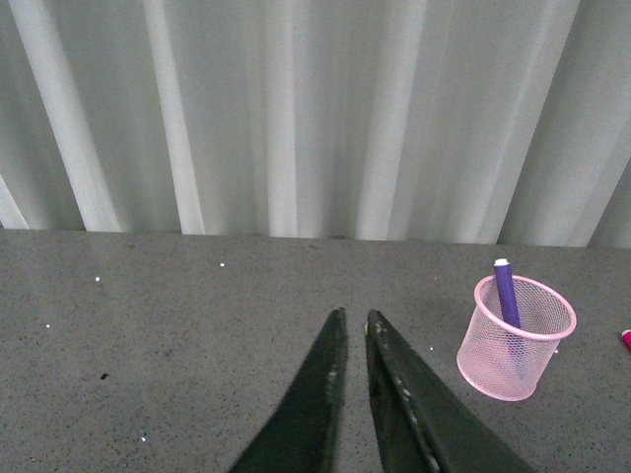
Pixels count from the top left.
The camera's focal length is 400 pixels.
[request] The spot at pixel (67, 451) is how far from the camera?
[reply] Depth: 32.6 cm.
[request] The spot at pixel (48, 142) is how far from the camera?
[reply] Depth: 58.4 cm.
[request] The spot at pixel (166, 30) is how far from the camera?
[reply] Depth: 46.2 cm.
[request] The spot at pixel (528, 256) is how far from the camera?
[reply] Depth: 63.4 cm.
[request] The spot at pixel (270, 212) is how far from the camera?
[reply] Depth: 63.4 cm.
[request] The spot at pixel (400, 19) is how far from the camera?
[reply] Depth: 47.6 cm.
